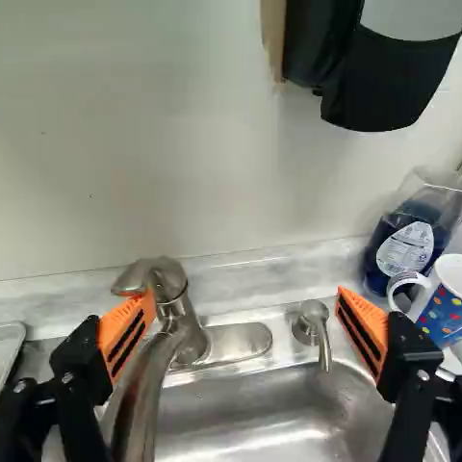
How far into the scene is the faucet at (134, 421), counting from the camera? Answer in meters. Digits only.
0.133

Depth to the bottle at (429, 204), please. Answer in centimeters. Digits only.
28.1

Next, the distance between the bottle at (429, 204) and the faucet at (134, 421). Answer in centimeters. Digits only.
36.1

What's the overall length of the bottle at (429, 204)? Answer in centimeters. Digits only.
21.1

